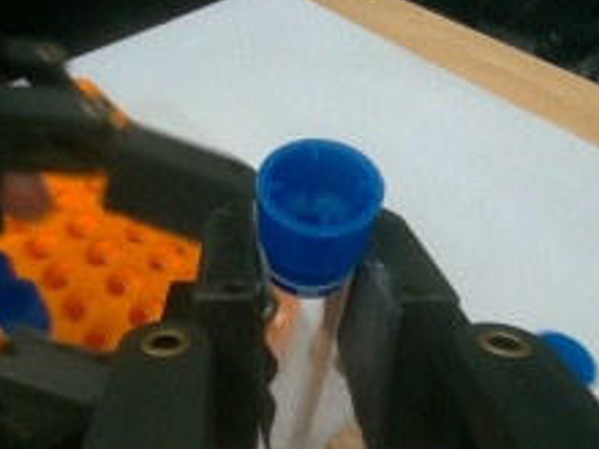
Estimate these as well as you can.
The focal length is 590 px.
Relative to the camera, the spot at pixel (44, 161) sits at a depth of 13.6 centimeters.
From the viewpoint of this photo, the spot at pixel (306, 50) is 49.5 centimeters away.
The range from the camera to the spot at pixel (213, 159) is 13.3 centimeters.
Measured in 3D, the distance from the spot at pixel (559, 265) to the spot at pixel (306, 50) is 26.9 centimeters.
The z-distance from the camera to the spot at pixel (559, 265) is 33.2 centimeters.
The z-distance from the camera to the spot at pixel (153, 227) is 14.4 centimeters.
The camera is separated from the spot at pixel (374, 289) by 8.1 centimeters.
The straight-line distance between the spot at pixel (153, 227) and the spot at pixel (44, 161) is 3.0 centimeters.
